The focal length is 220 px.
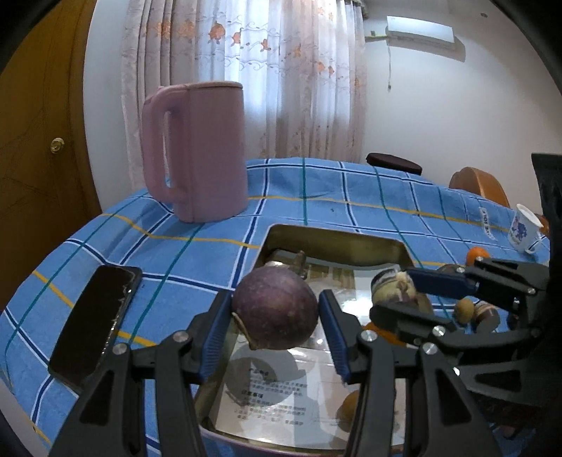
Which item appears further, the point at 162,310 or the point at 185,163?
the point at 185,163

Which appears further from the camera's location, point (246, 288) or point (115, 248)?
point (115, 248)

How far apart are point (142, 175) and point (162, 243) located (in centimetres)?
60.1

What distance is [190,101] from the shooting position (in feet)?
0.740

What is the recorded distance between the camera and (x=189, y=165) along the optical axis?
0.903 feet

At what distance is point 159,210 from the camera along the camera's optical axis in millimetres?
330

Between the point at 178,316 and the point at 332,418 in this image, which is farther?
the point at 178,316

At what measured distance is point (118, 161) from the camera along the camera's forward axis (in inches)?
24.85

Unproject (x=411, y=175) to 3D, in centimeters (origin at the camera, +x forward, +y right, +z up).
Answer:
(39.2, 30.2, 14.3)

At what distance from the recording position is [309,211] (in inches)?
13.96

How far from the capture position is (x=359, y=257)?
0.228m

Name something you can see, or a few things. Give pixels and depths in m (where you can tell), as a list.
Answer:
- dark phone (95, 323)
- round purple fruit (276, 313): 0.098 m

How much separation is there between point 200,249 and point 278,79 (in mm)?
1280

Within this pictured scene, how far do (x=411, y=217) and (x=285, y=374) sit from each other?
1.191 feet

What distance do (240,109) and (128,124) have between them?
594 millimetres

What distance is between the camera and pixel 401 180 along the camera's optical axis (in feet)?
1.266

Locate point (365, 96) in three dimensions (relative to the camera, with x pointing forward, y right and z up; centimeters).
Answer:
(187.6, 102.1, 162.4)

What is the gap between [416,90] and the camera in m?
1.567
